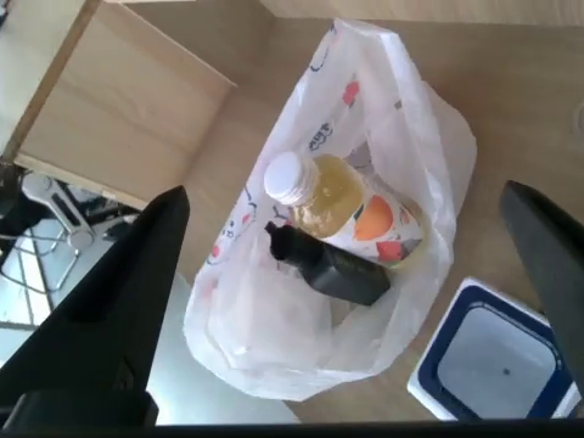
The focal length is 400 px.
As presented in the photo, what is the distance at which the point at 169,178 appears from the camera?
754 mm

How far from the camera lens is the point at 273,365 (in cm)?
38.3

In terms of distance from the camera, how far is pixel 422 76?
0.47 meters

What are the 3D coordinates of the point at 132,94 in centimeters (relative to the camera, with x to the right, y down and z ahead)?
(-25.8, -20.3, 65.9)

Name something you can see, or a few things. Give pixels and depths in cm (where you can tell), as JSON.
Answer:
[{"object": "yellow bottle", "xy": [331, 201], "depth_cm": 29.7}, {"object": "bag", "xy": [410, 134]}, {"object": "pump bottle", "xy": [331, 270], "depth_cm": 33.4}]

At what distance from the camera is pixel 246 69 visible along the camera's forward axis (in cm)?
71.1

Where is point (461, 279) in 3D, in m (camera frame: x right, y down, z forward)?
(0.156, 0.055, 0.359)

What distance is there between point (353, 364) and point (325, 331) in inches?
2.82

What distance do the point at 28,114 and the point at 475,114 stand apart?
606 millimetres

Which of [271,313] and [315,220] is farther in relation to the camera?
[271,313]

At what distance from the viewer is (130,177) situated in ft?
2.36

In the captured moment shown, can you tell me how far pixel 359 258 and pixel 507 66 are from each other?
25.4 centimetres

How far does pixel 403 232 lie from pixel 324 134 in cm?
11.7

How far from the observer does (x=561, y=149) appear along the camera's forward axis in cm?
33.7

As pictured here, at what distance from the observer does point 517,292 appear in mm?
323

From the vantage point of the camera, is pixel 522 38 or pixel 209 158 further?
pixel 209 158

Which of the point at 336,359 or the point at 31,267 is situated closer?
the point at 336,359

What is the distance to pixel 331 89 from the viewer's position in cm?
34.9
